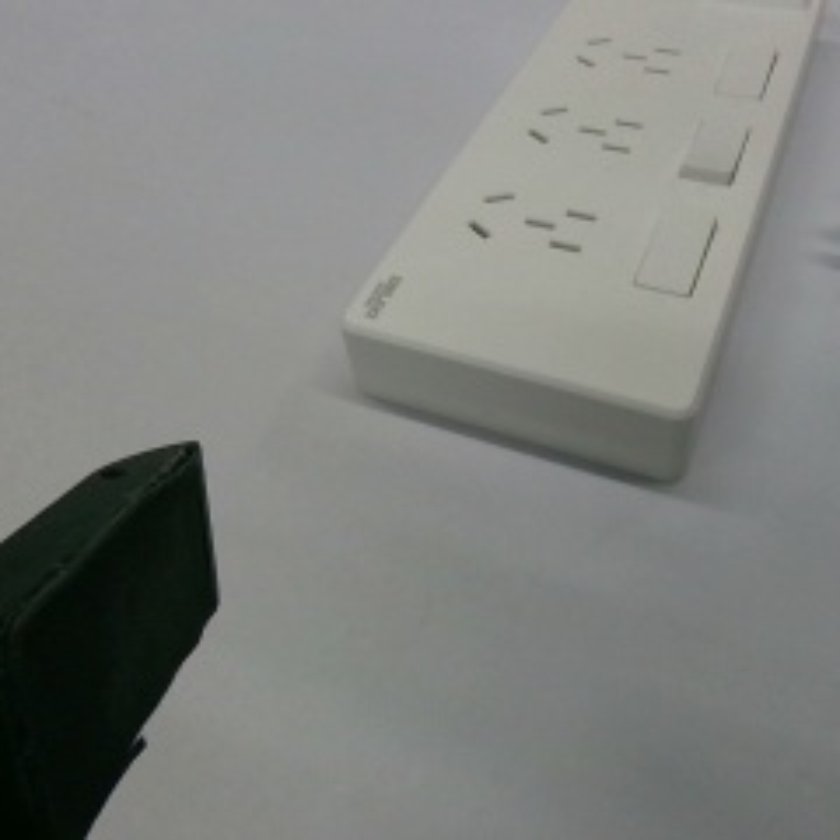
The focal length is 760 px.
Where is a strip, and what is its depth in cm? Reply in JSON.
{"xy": [589, 225], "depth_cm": 19.5}
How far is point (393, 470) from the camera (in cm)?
18.3
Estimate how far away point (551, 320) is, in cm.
17.7
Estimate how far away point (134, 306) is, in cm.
22.5
